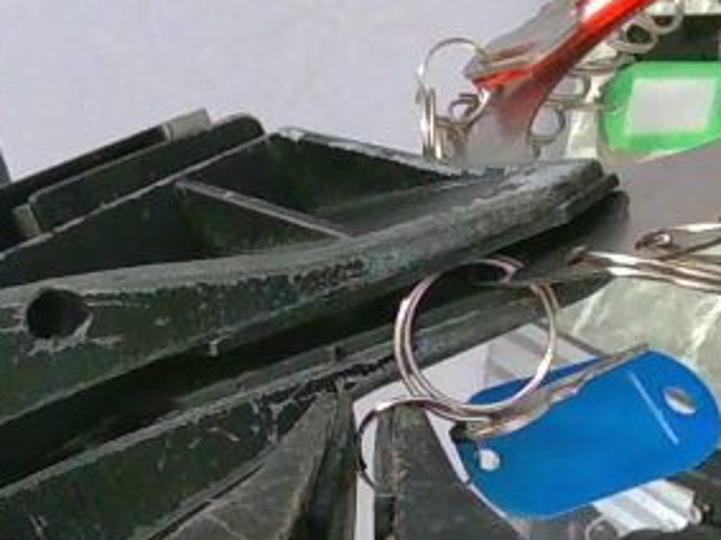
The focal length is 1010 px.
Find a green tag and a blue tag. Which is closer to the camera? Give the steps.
Green tag: pixel (663, 105), depth ≈ 22.0 cm
Blue tag: pixel (640, 424), depth ≈ 14.4 cm
Depths: 14.4 < 22.0
Closer: blue tag
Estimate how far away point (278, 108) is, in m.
0.551
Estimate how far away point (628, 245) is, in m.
0.131
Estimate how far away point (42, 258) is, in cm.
16.5
